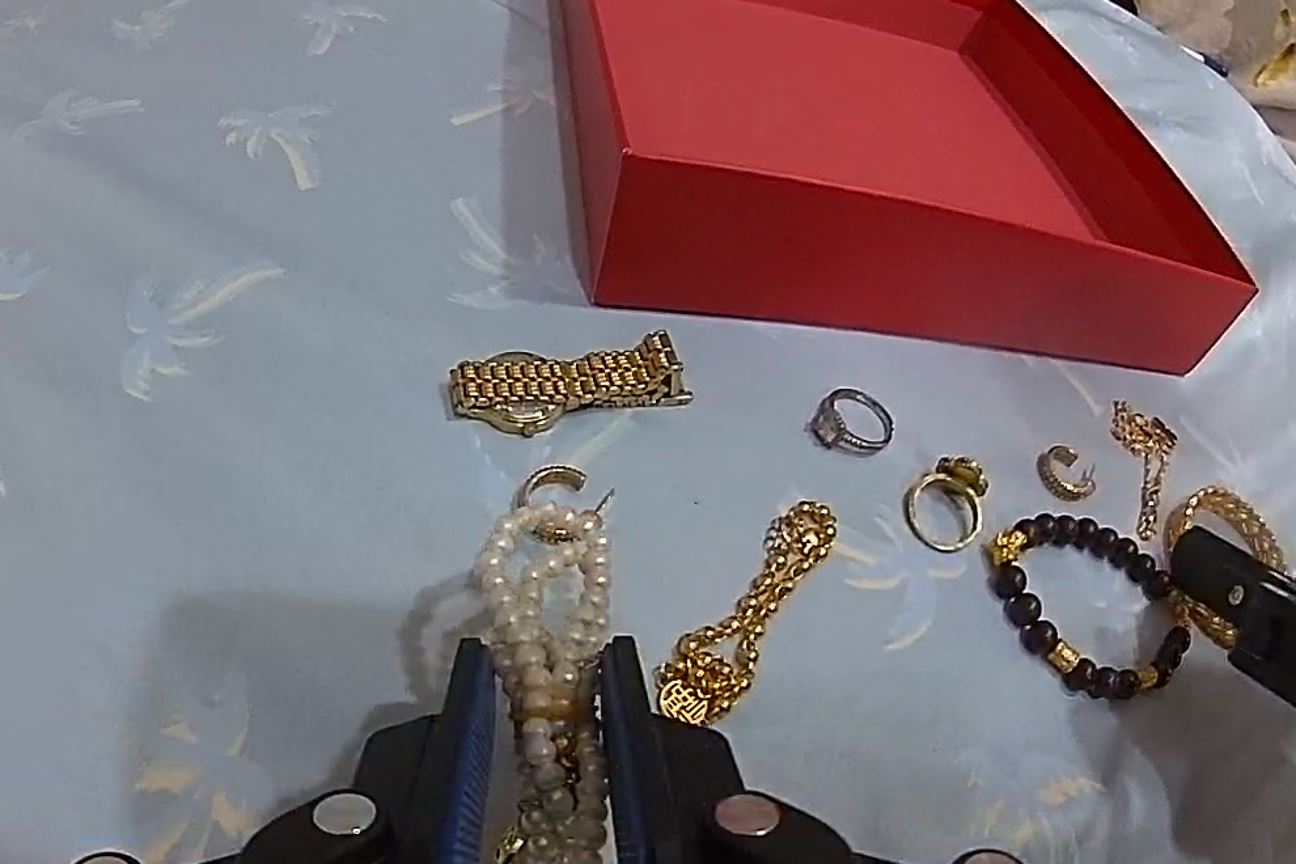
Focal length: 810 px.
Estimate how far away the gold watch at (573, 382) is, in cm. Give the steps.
True size: about 5.6 cm
Endpoints: (450, 408), (681, 361)
Apparent size = sqrt((681 - 450)^2 + (408 - 361)^2) = 236 px
Distance from the camera = focal length * true size / apparent size = 810 * 5.6 / 236 = 19.2 cm
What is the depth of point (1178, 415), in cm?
22.5
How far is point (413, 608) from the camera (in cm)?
15.7
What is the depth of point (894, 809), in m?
0.140
